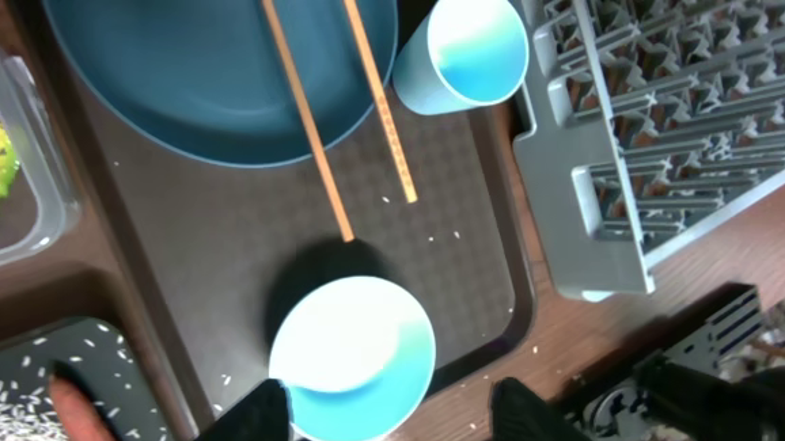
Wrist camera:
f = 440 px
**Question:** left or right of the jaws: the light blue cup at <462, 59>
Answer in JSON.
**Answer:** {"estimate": "right"}

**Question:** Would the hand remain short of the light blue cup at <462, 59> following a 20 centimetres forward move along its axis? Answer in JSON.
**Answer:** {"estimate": true}

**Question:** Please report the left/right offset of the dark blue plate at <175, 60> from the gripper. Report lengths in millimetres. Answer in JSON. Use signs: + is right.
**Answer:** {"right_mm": -139}

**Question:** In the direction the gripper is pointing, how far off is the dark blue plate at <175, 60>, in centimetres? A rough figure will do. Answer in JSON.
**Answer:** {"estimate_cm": 24}

